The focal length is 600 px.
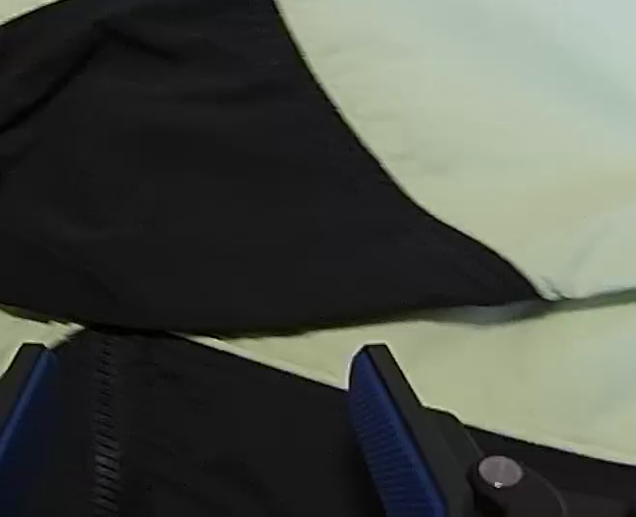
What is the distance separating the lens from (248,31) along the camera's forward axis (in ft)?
0.74

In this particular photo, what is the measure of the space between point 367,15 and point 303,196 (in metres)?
0.10

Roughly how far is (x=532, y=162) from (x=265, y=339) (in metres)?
0.11

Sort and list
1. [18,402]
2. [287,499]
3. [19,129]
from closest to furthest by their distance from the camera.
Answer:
1. [18,402]
2. [287,499]
3. [19,129]

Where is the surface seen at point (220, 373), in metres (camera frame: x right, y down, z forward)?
(-0.028, 0.034, 0.169)

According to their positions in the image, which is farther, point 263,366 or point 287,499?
point 263,366

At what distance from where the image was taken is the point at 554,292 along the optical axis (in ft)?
0.56

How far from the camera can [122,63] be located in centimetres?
22.2

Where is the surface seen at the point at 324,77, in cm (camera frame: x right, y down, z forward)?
(0.4, -7.0, 22.4)

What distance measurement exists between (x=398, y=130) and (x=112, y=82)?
11.4 cm

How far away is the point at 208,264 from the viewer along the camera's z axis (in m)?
0.18

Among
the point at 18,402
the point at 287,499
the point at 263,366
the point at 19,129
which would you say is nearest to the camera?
the point at 18,402

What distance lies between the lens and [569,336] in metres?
0.17

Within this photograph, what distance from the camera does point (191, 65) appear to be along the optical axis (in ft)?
0.71

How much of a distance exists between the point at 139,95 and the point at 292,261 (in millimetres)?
93

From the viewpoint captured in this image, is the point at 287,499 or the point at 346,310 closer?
the point at 287,499

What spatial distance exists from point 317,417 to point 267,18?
0.525ft

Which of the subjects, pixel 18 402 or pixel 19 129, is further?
pixel 19 129

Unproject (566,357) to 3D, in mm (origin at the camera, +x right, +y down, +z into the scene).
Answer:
(75, 30, 164)

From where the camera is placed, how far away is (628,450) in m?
0.15

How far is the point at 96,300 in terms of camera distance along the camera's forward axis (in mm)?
178

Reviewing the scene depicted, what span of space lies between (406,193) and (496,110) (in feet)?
0.17

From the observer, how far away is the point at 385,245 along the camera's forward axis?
0.597 feet
